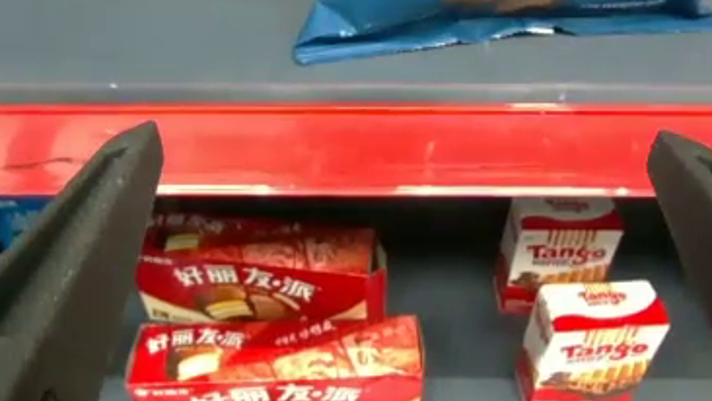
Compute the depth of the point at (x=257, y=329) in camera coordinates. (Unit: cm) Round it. Roughly 55 cm
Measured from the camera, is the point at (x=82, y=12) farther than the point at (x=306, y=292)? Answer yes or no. No
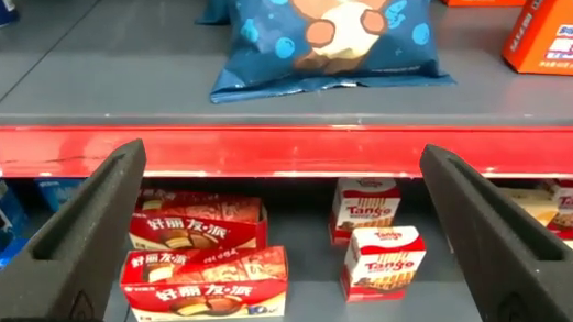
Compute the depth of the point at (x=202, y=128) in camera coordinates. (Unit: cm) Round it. Roughly 28 cm
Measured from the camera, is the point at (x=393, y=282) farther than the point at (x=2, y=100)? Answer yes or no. Yes
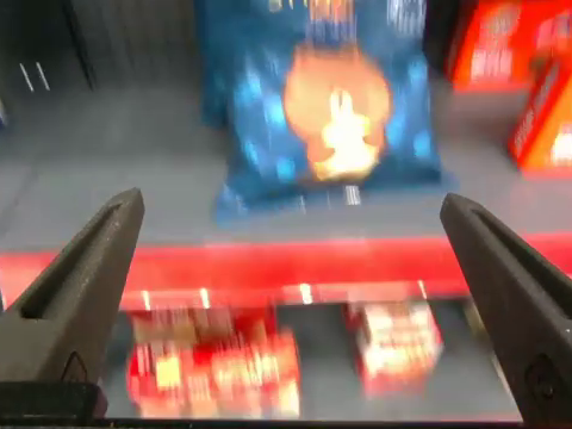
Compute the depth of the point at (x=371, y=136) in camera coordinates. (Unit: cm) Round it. Roughly 32 cm
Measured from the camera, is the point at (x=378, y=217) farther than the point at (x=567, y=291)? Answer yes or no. Yes
